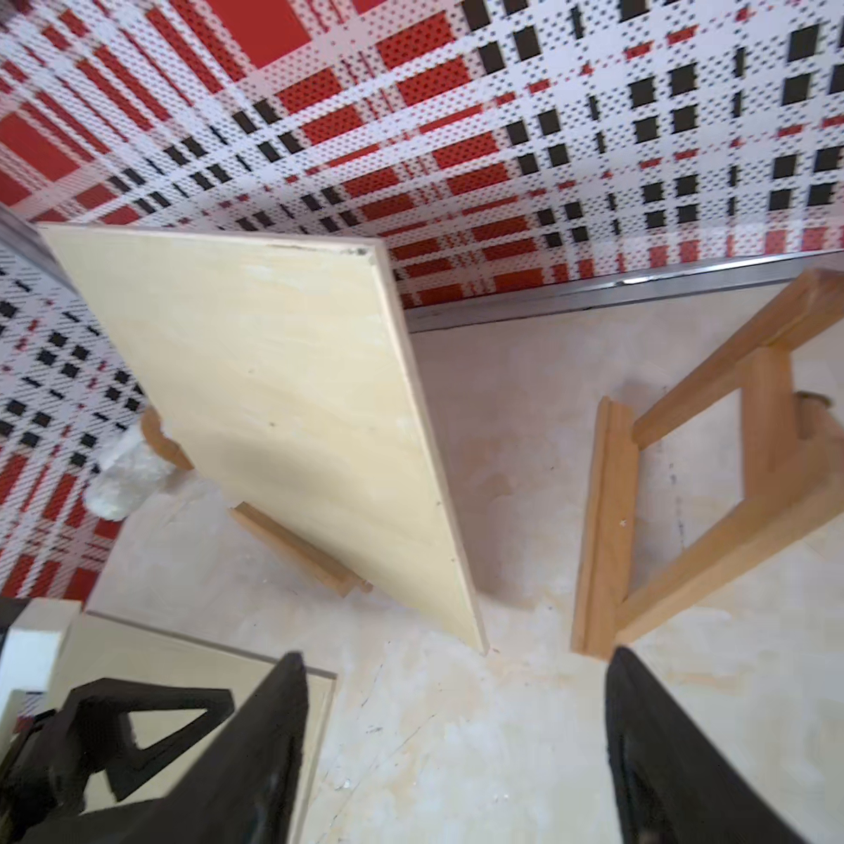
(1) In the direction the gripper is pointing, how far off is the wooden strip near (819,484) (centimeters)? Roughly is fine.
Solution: 7 centimeters
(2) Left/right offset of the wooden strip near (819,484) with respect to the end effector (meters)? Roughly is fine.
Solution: Right: 0.12 meters
